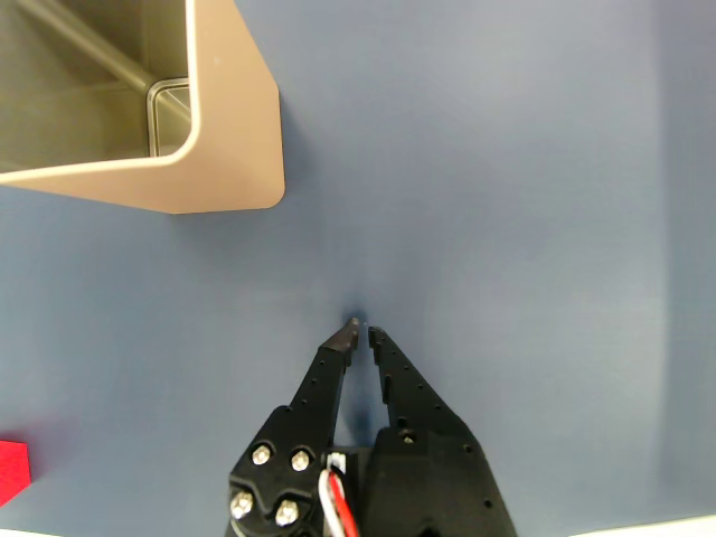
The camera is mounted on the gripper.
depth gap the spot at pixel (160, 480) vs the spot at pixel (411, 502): 94 millimetres
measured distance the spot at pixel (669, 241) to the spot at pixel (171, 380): 282 millimetres
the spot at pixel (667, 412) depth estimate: 145 millimetres
